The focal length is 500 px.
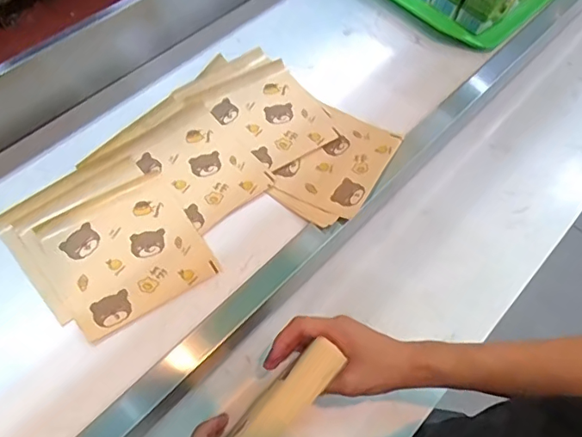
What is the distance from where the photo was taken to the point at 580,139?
2.558ft

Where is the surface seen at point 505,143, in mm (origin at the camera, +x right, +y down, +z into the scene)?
(330, -116, 774)

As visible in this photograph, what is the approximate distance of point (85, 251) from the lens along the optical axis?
0.51m

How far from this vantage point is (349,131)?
60.8cm

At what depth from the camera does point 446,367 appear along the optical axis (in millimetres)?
453

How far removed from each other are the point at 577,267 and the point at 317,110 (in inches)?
53.78

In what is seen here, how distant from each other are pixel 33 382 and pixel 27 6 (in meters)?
1.71

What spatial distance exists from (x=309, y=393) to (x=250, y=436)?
6.5 cm

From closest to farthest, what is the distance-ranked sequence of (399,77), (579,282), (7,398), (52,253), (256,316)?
(7,398) < (52,253) < (256,316) < (399,77) < (579,282)

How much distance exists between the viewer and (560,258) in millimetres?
1628

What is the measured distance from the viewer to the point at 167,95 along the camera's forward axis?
1.989 feet

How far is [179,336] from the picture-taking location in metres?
0.48

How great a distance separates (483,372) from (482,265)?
27.3cm

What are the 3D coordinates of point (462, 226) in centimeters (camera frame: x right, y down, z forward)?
(24.1, 1.1, 70.6)

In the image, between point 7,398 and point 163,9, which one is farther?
point 163,9

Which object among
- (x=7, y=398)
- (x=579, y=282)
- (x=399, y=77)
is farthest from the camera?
(x=579, y=282)

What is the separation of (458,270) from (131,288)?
42.3 centimetres

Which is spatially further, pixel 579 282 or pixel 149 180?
pixel 579 282

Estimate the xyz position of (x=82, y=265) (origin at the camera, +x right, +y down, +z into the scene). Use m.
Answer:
(-0.209, 0.047, 0.504)

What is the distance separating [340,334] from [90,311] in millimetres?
239

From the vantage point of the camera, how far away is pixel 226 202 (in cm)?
55.0

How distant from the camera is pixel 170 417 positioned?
1.776 feet

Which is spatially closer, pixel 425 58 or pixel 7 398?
pixel 7 398
